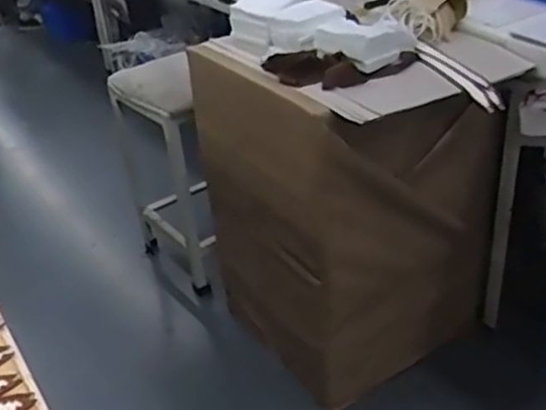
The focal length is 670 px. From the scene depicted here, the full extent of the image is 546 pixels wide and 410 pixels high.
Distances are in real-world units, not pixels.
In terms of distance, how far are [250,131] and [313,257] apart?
26.8 cm

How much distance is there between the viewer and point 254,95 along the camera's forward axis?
48.50 inches

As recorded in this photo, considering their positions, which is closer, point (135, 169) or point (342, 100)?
point (342, 100)

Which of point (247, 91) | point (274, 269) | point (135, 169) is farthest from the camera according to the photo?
point (135, 169)

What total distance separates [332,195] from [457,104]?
25.8 cm

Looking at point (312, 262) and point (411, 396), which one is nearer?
point (312, 262)

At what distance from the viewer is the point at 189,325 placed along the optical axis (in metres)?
1.812

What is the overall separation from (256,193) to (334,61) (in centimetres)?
29.9

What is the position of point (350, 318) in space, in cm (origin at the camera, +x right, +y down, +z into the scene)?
(16.0, 23.6, 137.5)

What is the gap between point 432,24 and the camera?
1304 millimetres

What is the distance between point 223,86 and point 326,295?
0.461 meters

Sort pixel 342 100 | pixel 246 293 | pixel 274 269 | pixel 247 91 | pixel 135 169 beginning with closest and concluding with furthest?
pixel 342 100
pixel 247 91
pixel 274 269
pixel 246 293
pixel 135 169

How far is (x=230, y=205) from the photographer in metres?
1.498

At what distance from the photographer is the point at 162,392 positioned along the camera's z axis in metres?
1.763

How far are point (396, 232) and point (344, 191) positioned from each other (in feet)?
0.707

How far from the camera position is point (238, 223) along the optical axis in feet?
4.931

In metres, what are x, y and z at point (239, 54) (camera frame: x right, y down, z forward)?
(-0.067, -0.303, 1.359)

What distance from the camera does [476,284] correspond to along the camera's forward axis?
1.520 metres

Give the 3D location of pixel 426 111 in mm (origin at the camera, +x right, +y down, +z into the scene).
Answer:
(258, -156, 1122)

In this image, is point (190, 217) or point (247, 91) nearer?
point (247, 91)

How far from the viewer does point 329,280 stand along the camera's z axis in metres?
1.298

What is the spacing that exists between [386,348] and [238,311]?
43.3 cm

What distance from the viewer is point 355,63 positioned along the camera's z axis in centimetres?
121.8
